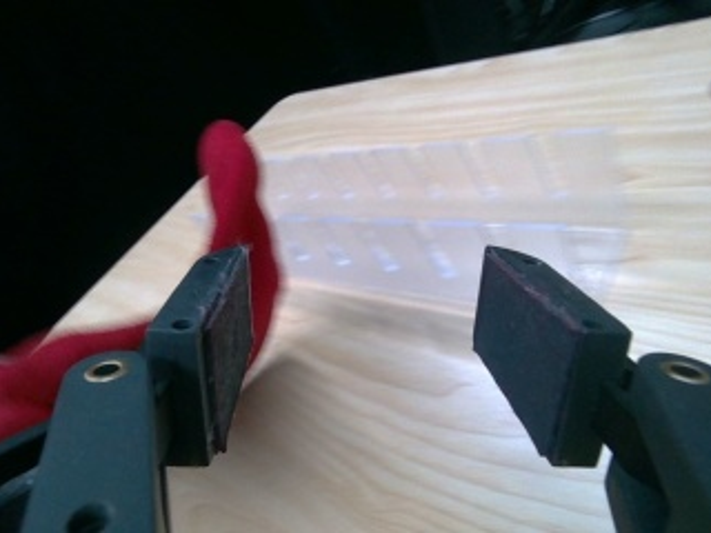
Quick one: depth of the point at <196, 500>?
Answer: 10.7 inches.
Assess if the point at <294, 429> is at a larger distance from the camera than the point at <581, 114>.
Answer: No.
Distance of the point at <645, 267> relative to the point at <294, 429>?
Answer: 8.0 inches.
the point at <241, 89> further than 80 inches from cam
Answer: No.
What's the camera's distance to the point at <645, 267>?
Answer: 9.7 inches.
Work out how far the point at <463, 394> is from the point at <256, 480>.
Answer: 4.8 inches.
